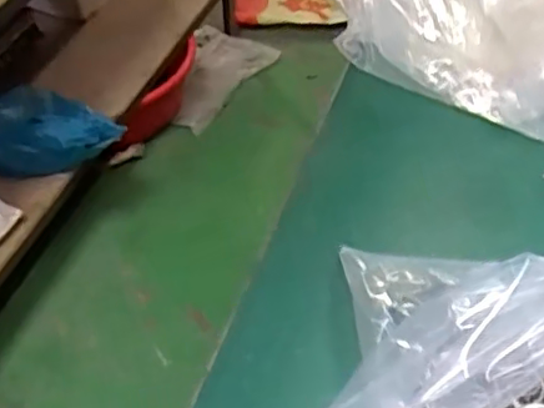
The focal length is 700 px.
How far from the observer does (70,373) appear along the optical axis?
1256 mm

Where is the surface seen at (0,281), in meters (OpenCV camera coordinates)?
(-0.470, 0.134, 1.153)

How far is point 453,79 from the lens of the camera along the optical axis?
1.996 ft

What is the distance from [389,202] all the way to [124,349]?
2.874 ft

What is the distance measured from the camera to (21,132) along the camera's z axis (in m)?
1.216

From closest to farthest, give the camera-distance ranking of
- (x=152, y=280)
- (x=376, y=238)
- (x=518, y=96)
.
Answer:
(x=376, y=238) → (x=518, y=96) → (x=152, y=280)

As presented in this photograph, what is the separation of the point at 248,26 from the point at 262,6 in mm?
71

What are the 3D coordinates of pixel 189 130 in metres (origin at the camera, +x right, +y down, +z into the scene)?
(-0.198, -0.172, 1.636)

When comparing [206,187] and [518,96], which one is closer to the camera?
[518,96]

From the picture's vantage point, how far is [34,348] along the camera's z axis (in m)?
1.297

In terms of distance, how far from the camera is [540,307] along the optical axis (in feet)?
0.944

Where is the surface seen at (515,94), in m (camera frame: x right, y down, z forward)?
(0.194, -0.087, 0.596)

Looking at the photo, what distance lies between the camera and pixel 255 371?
434 millimetres

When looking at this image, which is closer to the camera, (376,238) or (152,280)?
(376,238)

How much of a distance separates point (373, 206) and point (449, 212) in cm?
5.6

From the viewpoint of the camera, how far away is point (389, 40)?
635 mm

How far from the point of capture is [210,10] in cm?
171.2

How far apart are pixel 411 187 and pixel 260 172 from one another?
1.052 meters

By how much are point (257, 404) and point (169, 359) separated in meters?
0.878

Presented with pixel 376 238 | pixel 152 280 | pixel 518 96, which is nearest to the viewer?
pixel 376 238

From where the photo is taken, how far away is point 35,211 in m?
1.251

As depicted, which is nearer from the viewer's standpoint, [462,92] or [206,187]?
[462,92]

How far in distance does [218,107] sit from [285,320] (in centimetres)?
128.5
